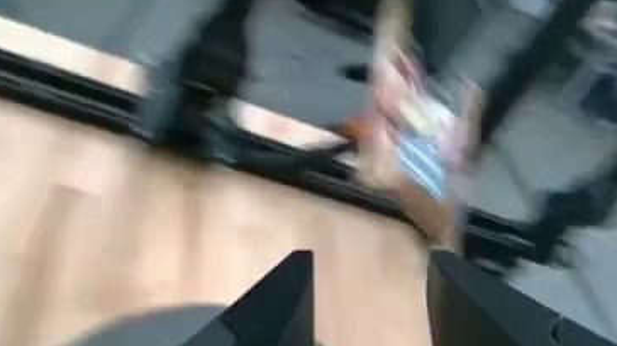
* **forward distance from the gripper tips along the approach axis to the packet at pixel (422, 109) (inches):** 3.8
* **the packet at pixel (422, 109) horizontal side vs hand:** right
